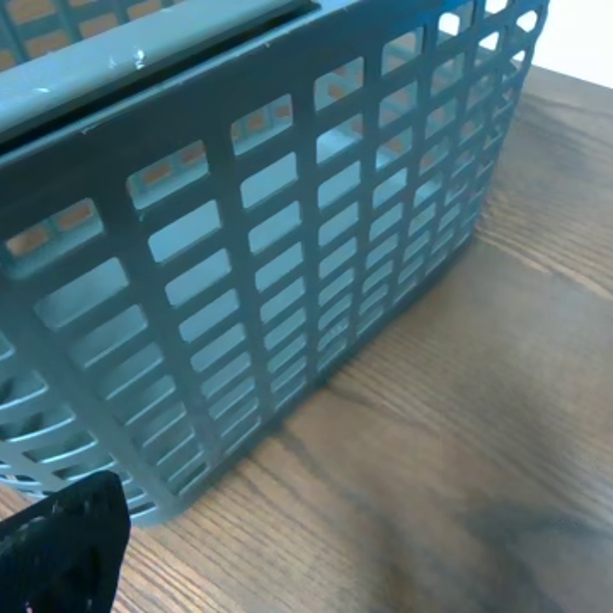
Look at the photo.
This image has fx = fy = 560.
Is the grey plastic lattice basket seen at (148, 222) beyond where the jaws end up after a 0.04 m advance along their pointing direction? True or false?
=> true
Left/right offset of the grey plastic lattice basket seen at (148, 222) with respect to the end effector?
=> 0.07 m left
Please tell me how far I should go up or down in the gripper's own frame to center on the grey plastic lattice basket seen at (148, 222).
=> 0.02 m up
